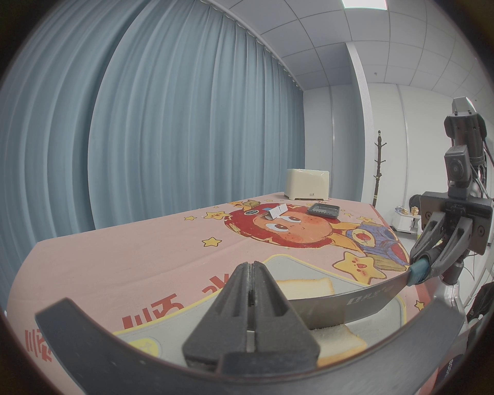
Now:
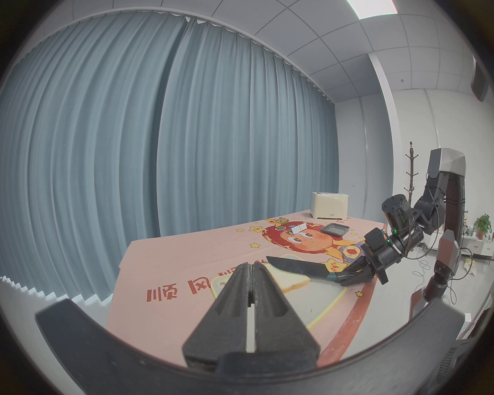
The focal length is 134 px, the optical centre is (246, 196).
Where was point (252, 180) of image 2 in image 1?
[212, 160]
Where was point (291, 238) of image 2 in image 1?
[271, 225]
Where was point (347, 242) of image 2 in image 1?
[348, 224]
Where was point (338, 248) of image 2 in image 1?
[344, 233]
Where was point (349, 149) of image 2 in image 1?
[316, 136]
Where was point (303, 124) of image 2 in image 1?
[271, 105]
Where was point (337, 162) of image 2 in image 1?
[303, 148]
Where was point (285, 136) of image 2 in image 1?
[251, 113]
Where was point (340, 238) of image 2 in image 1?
[337, 220]
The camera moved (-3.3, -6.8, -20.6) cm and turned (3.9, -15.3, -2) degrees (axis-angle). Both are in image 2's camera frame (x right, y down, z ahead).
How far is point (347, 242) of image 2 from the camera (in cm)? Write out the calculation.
In image 1: (348, 224)
Lens distortion: too large to triangulate
Depth ≈ 43.7 cm
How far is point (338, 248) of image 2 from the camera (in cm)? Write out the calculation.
In image 1: (344, 233)
Lens distortion: too large to triangulate
Depth ≈ 40.0 cm
